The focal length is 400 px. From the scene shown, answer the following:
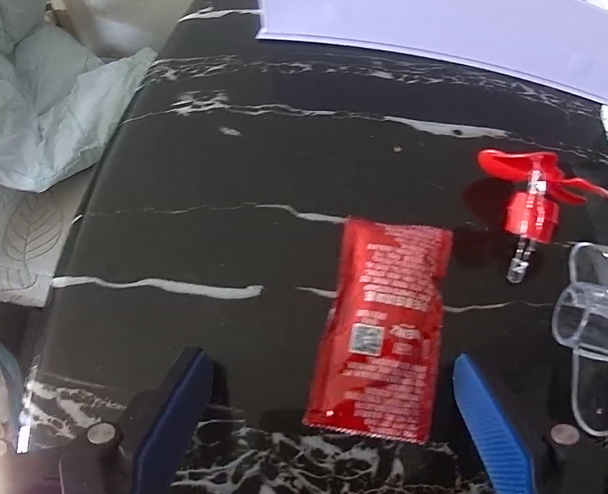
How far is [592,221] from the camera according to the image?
0.143 metres

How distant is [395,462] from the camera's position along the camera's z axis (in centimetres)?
10.8

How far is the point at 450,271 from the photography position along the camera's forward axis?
0.137 metres

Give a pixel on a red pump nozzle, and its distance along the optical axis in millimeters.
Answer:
(531, 203), 121 millimeters

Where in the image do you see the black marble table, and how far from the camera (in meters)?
[280,164], 0.163 meters

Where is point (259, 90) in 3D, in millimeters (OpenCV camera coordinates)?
(-23, -77, 186)

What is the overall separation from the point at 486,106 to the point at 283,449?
17.6 centimetres

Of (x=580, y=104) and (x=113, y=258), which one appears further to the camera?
(x=580, y=104)

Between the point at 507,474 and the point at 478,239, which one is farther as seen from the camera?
the point at 478,239

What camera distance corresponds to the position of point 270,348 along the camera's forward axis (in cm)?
12.8

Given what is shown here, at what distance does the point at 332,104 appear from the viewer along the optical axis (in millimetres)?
179

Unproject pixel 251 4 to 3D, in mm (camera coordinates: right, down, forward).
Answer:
(-37, -161, 231)

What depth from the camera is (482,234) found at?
14.3 centimetres

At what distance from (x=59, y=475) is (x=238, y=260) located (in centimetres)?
9.6

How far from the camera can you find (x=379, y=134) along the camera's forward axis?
0.168 metres

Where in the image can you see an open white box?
[450,14]

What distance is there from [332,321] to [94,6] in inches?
31.94

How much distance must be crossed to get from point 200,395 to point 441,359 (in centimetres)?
7.6

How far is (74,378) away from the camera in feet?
0.408

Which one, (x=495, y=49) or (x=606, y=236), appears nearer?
(x=606, y=236)

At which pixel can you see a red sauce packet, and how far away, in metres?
[384, 339], 0.119 metres
